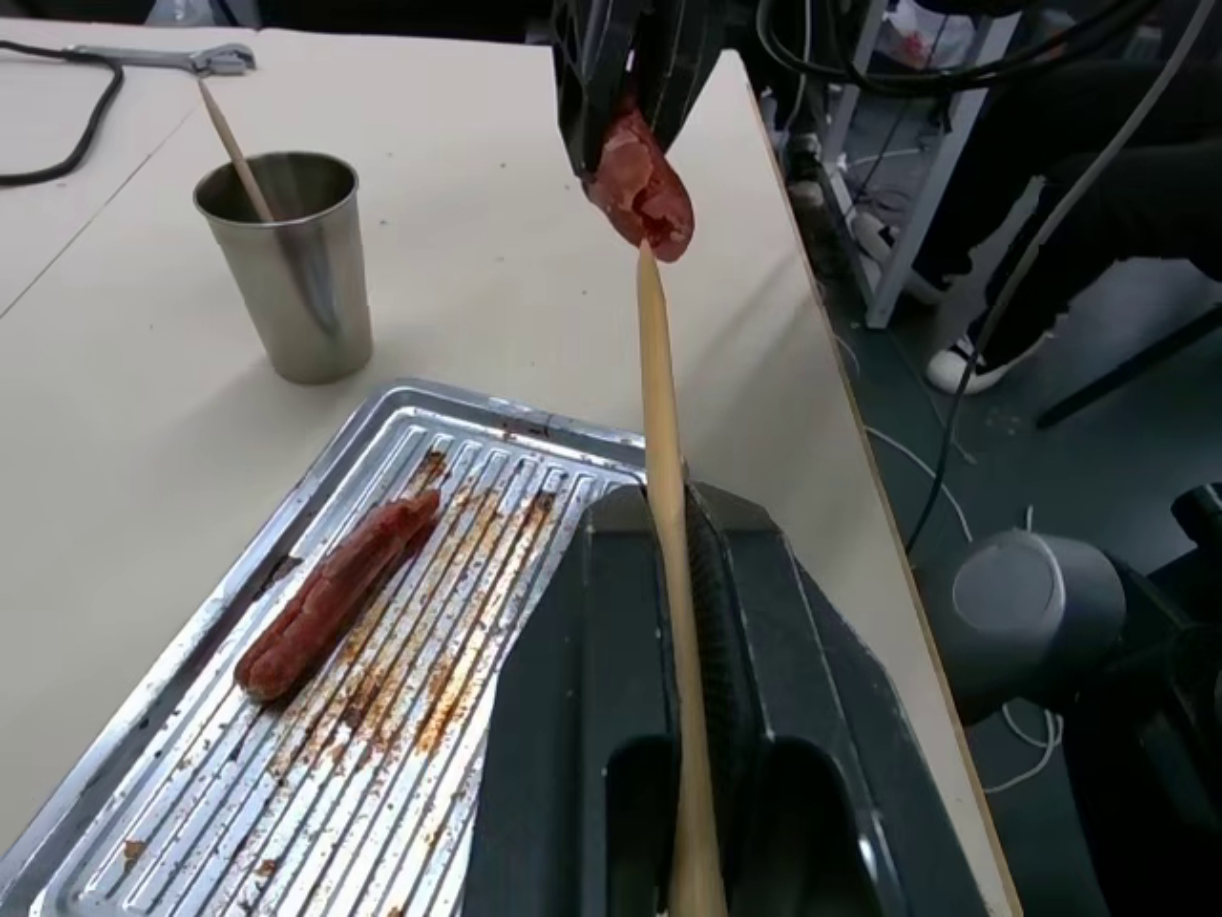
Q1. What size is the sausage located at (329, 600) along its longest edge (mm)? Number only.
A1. 88

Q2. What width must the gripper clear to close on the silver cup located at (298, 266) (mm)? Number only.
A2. 51

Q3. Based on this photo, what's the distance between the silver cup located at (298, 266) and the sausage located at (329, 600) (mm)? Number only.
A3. 139

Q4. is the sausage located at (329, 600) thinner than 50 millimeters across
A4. Yes.

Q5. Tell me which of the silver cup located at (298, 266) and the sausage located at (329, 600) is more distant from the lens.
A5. silver cup

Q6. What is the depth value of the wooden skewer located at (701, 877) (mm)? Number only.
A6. 63

